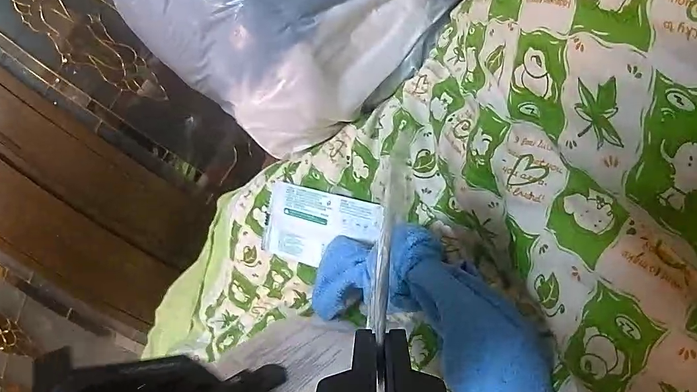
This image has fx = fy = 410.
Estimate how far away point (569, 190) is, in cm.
15.3
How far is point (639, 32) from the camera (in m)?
0.094
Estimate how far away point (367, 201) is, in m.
0.320
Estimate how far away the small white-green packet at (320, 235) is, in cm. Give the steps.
Real size ≈ 6.4 cm
Edge pixels: (314, 265), (330, 193)
Size in pixels = √((330 - 314)² + (265 - 193)²) = 74 px
Depth = focal length × real size / size in pixels = 410 × 6.4 / 74 = 35.5 cm
